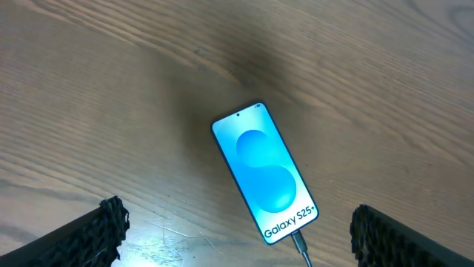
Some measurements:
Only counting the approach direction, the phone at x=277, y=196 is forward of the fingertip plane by 6 inches.
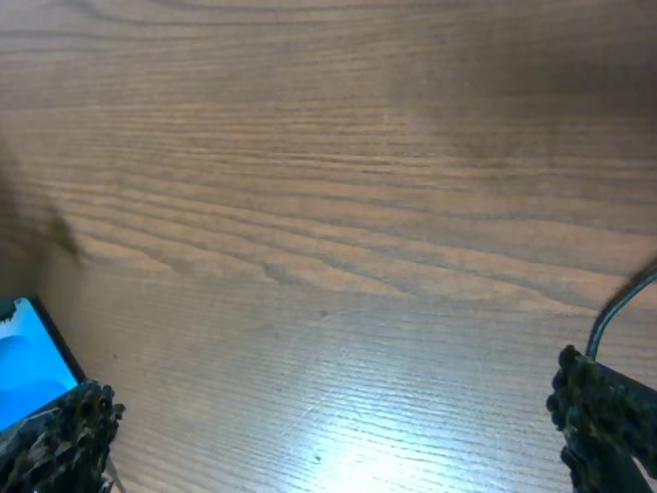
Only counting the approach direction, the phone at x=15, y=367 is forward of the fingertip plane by 9 inches.
